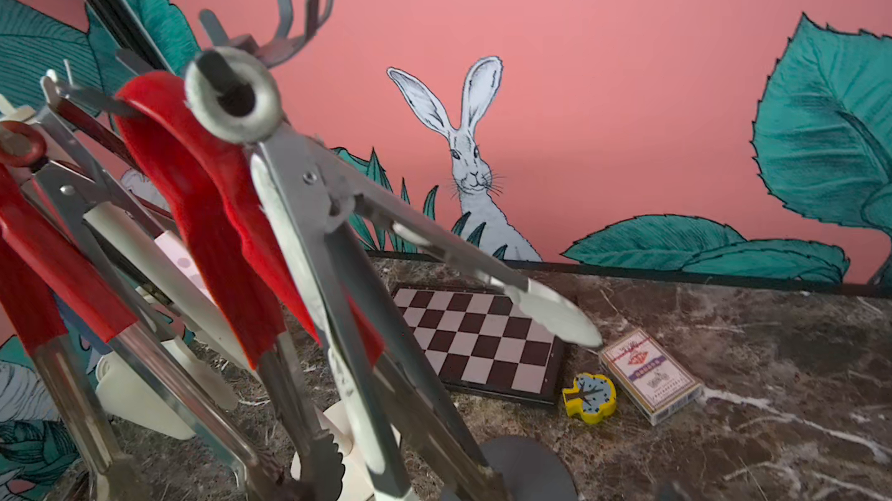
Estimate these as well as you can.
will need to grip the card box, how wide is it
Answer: ~6 cm
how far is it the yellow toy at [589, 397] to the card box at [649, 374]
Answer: ~7 cm
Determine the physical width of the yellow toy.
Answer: ~6 cm
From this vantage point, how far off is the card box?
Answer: ~44 cm
